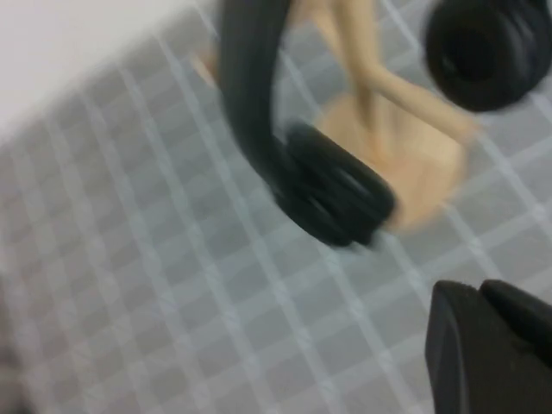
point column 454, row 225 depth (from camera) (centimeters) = 38.6
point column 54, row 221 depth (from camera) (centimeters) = 54.3
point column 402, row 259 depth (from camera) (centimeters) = 39.3
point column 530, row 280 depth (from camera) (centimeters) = 35.6
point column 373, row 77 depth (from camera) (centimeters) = 28.9
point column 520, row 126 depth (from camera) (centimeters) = 39.1
